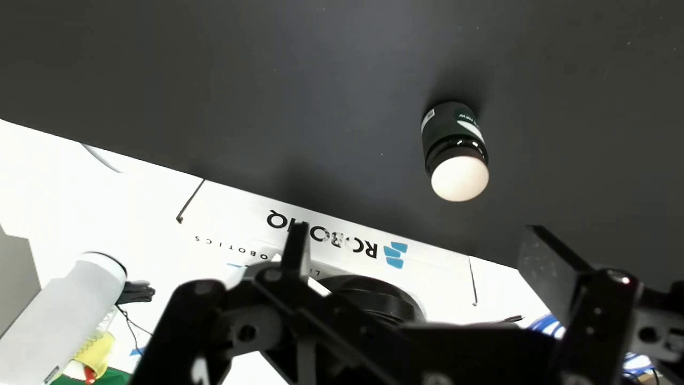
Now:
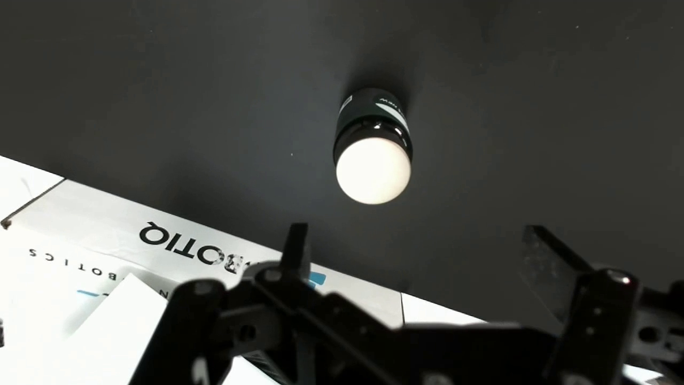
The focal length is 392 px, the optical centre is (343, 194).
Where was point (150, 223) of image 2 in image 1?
[272, 211]
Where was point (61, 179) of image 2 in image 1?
[201, 180]
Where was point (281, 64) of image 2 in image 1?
[375, 87]
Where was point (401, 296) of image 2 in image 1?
[469, 259]
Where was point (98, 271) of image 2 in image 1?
[243, 250]
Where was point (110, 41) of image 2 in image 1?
[242, 79]
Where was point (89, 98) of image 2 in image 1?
[225, 121]
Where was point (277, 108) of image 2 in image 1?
[370, 120]
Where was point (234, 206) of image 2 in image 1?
[334, 194]
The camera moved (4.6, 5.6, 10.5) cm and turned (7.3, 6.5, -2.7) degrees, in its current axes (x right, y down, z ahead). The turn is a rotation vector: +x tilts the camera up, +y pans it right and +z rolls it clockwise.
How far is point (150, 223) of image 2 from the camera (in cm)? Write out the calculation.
Match in image 1: (272, 211)
Lens distortion: small
Corrected for the turn = (272, 211) rotated by (-7.3, -6.5, 2.7) degrees = (222, 258)
Disparity in x = 222 - 150 = 72 px
Pixels from centre = 222 - 343 = -121 px
Depth = (focal length * move right - pixels from centre * move ahead) / disparity = (392 * 4.6 - (-121) * 10.5) / 72 = (1803.2 - (-1270.5)) / 72 = 3073.7 / 72 = 42.7 cm
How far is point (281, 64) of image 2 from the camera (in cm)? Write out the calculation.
Match in image 1: (375, 87)
Lens distortion: small
Corrected for the turn = (375, 87) rotated by (-7.3, -6.5, 2.7) degrees = (334, 140)
Disparity in y = 140 - 64 = 76 px
Pixels from centre = 140 - 194 = -54 px
Depth = (focal length * move down - pixels from centre * move ahead) / disparity = (392 * 5.6 - (-54) * 10.5) / 76 = (2195.2 - (-567)) / 76 = 2762.2 / 76 = 36.3 cm
